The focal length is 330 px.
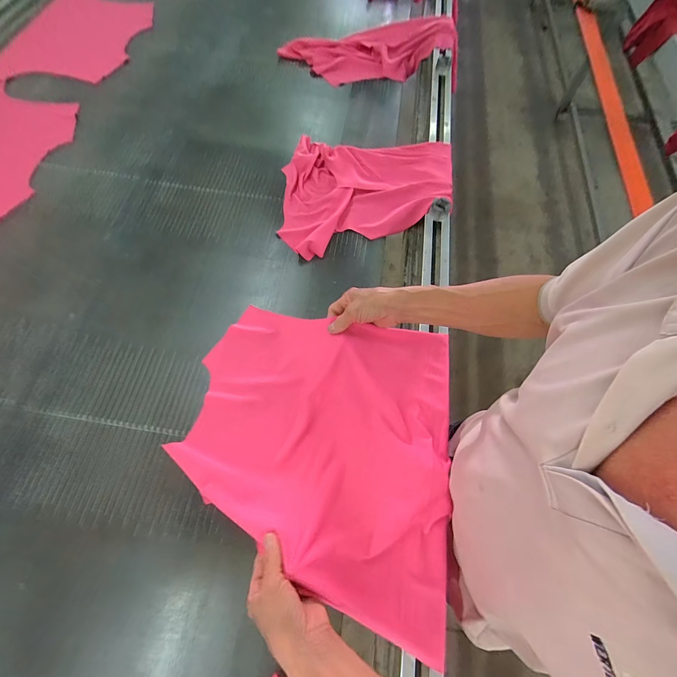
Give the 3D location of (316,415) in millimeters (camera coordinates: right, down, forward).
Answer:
(-34, 121, 518)

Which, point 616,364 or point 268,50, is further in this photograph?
point 268,50

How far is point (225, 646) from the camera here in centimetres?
41.1

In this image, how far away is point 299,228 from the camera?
2.211 ft

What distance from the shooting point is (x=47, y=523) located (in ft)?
1.501

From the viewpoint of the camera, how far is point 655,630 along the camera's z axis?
15.6 centimetres

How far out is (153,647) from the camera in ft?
1.338

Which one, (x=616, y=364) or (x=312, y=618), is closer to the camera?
(x=616, y=364)

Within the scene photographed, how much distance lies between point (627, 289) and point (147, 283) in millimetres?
677

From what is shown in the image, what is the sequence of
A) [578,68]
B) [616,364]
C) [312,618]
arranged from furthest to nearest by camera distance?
[578,68] > [312,618] > [616,364]

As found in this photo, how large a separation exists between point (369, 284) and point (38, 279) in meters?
0.619

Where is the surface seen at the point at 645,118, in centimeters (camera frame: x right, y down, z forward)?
(175.1, -125.6, 188.4)

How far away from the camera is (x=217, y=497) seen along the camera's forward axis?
1.503 feet

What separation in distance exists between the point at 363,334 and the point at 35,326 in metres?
0.568

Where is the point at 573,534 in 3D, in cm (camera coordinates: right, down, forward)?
(14.4, 12.0, 20.2)

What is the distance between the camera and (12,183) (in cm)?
70.5

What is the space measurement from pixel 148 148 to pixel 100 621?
884 mm

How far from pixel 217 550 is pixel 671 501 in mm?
489

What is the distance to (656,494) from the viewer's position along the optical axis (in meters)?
0.167

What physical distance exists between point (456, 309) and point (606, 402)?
0.281 meters

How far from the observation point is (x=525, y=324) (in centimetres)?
43.6

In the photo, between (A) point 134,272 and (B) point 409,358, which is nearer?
(B) point 409,358

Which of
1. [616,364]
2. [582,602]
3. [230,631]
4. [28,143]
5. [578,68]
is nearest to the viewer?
[582,602]
